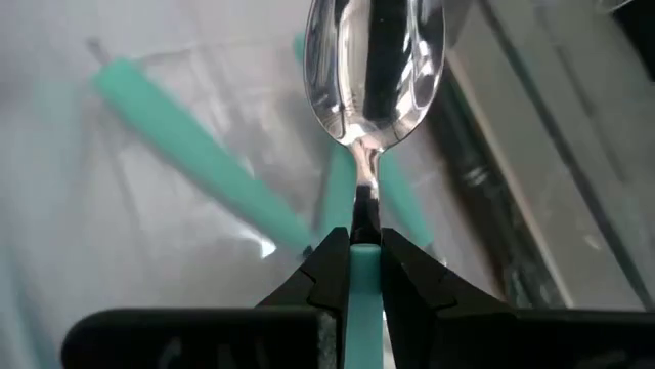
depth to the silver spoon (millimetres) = 100
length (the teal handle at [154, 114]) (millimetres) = 123
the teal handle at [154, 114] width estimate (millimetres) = 19
